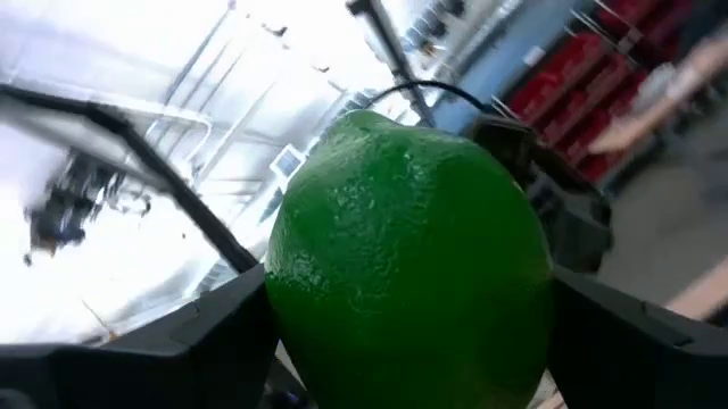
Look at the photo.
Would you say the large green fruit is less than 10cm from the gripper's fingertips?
yes
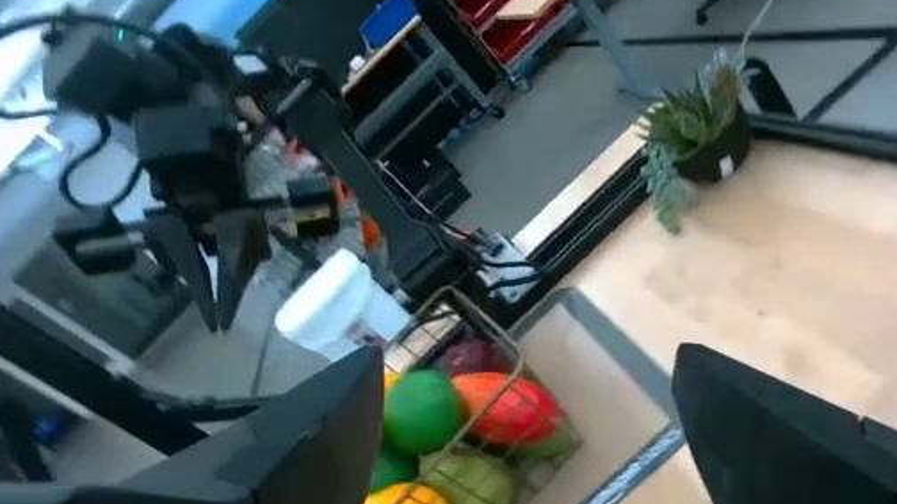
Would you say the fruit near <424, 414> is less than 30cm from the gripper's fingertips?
no
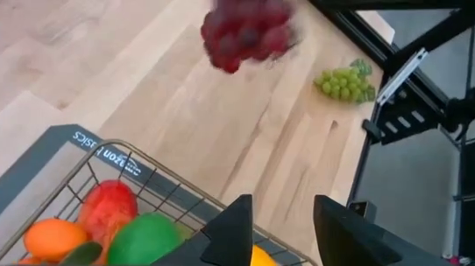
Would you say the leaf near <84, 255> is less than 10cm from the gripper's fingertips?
no
